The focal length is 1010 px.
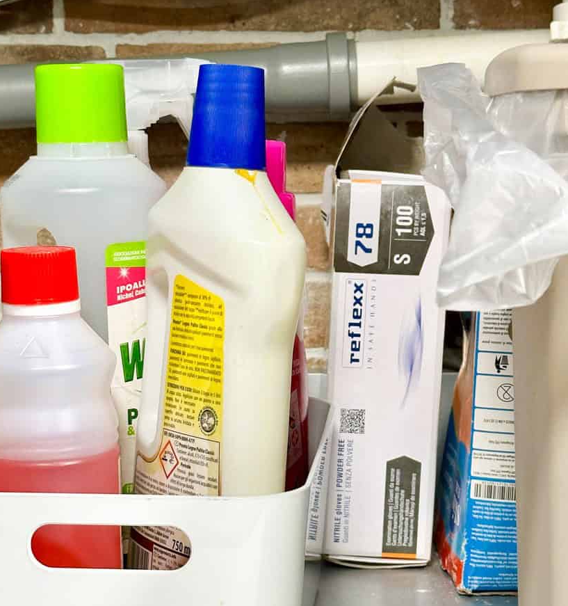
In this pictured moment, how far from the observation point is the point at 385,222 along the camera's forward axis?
2.32 feet

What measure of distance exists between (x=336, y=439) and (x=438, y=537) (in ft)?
0.44

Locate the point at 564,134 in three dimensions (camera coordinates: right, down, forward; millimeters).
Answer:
(120, -72, 442)

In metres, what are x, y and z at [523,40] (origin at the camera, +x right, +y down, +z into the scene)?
(0.20, -0.22, 0.85)

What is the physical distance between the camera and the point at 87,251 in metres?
0.60

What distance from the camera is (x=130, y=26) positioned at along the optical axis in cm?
90

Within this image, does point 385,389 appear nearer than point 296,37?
Yes

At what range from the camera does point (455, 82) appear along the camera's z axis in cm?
55

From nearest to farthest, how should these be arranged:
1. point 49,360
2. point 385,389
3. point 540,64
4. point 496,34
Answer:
point 540,64, point 49,360, point 385,389, point 496,34

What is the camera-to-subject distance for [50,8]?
90cm

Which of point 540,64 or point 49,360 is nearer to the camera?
point 540,64

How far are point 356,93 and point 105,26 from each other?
24 cm

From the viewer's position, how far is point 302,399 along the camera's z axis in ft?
2.11

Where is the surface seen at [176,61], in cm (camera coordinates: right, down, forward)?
(-9, -19, 81)

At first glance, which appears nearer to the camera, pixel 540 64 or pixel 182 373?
pixel 540 64

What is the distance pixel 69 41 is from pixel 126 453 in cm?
45

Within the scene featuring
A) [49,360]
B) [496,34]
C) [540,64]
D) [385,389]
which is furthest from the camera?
[496,34]

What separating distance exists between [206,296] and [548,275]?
18cm

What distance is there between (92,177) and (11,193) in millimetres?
53

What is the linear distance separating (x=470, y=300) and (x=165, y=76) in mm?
458

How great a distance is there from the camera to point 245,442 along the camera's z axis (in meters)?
0.53

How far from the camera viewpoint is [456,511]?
72 cm

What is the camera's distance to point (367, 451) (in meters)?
0.73
